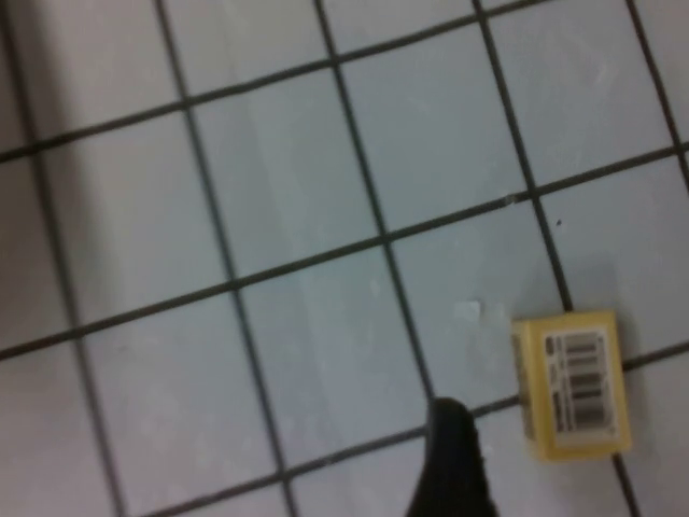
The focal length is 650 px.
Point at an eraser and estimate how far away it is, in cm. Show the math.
Location: (571, 381)
Edges: (562, 314), (580, 458)
Size in pixels = √((580 − 562)² + (458 − 314)²) = 145 px
Actual size ≈ 3.6 cm
Depth = focal length × actual size / size in pixels = 650 × 3.6 / 145 = 16.1 cm
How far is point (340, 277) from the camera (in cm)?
17.1
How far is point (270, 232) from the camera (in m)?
0.171
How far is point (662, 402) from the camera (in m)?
0.173
